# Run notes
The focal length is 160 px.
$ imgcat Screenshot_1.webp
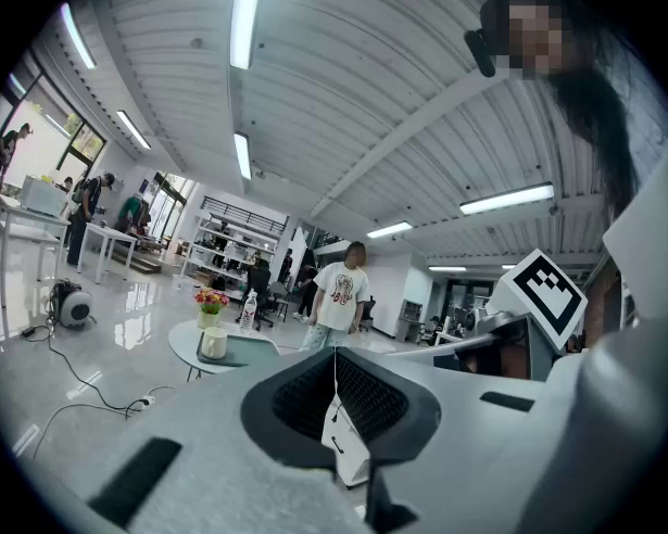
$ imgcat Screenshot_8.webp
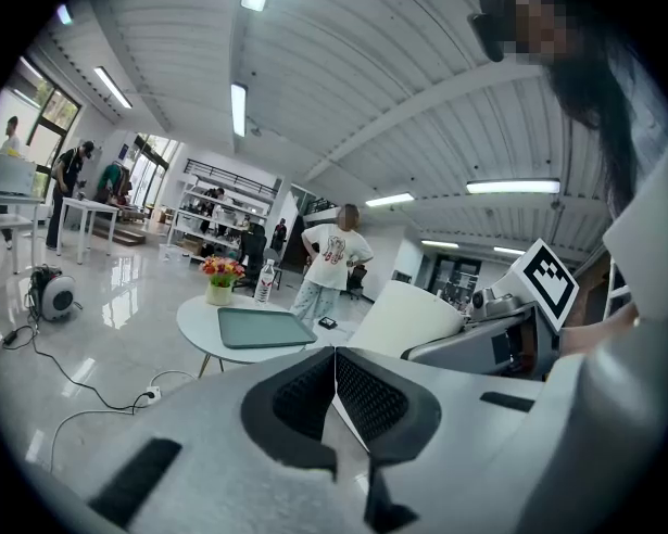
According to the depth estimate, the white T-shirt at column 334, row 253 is 1.6 meters from the camera.
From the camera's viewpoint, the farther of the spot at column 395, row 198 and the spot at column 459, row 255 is the spot at column 459, row 255.
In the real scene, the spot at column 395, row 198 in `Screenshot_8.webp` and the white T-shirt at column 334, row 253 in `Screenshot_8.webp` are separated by 2.0 meters, point to point.
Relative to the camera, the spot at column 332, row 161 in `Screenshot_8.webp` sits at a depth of 2.8 meters.
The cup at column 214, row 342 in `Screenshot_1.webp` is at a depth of 0.4 meters.
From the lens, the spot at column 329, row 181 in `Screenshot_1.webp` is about 2.9 meters away.
